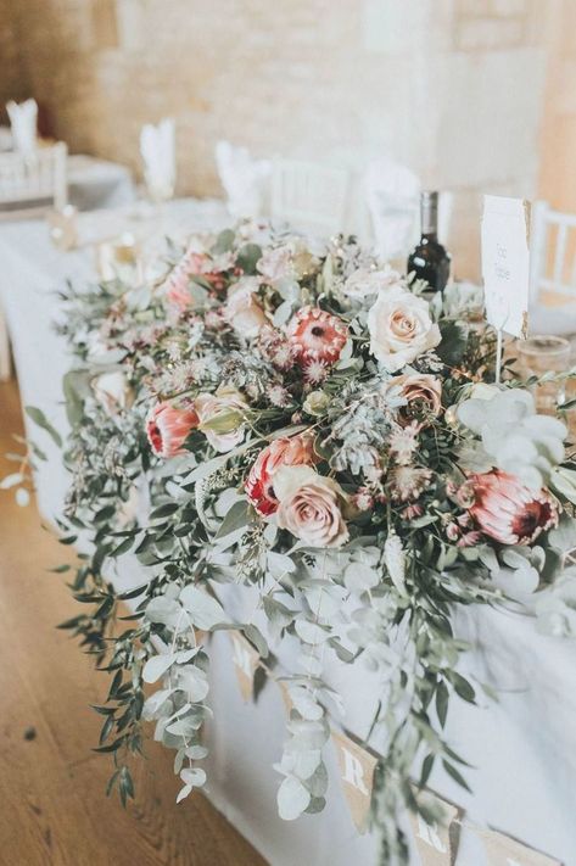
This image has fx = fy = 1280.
Input: camera to the surface at (426, 565) distance pls
Measure in m. Round it. Leave out the unit.
Output: 1.2
Input: Say the depth of the pink protea at pixel (510, 508). Measure in m. Round it. Leave out the unit.
Output: 1.2
Input: what depth is the candle holder at pixel (543, 363) at
Measure in m. Round it. Leave out the unit.
Output: 1.6
Input: how far away is the folded white napkin at pixel (392, 206) from the camera in this shot
Measure in m. Round it. Leave out the unit.
Output: 2.0
Input: Could you check if the white place card at pixel (507, 263) is closer to the camera than 0.8 m? Return a boolean.
Output: false
Input: Can you tell how far the surface at (330, 408) is from the camera in m? Round it. Leave out the unit.
Output: 1.3
Input: How far away does the surface at (318, 529) sit from the point where this was shot in m? Round it. Leave out the unit.
Output: 1.2
Input: In this image, is the surface at (268, 347) over 0.6 m away from the camera? Return a boolean.
Output: true
